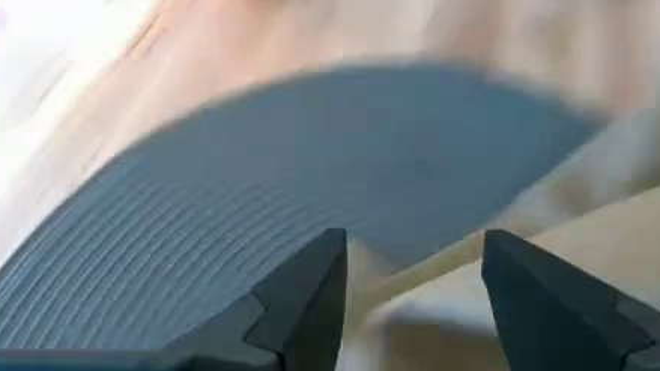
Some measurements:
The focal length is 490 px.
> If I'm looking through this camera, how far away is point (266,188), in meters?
0.233 m.
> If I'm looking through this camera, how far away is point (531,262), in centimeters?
8.5 cm.
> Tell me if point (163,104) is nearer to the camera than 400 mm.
Yes.
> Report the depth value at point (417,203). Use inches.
9.1 in.
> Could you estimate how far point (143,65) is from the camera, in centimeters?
27.4 cm.
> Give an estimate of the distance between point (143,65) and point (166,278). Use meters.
0.127 m.
